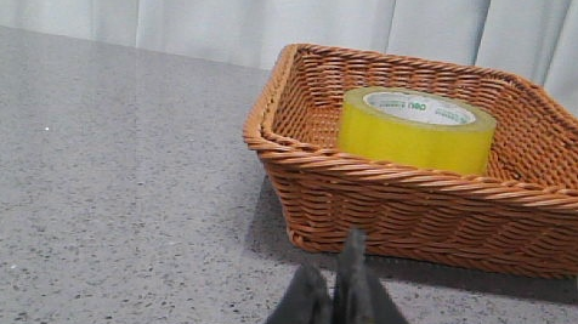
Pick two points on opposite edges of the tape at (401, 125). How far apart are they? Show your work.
Real span: about 10.4 cm
Edge pixels: (342, 115), (491, 142)
Apparent span = sqrt((491 - 342)^2 + (142 - 115)^2) = 151 px
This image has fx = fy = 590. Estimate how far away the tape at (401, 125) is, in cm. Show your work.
Distance from the camera = focal length * real span / apparent span = 590 * 10.4 / 151 = 40.6 cm
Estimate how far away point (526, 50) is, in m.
0.76
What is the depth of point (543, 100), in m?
0.52
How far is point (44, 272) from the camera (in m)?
0.28
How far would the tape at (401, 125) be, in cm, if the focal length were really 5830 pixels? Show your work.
Distance from the camera = focal length * real span / apparent span = 5830 * 10.4 / 151 = 401.5 cm
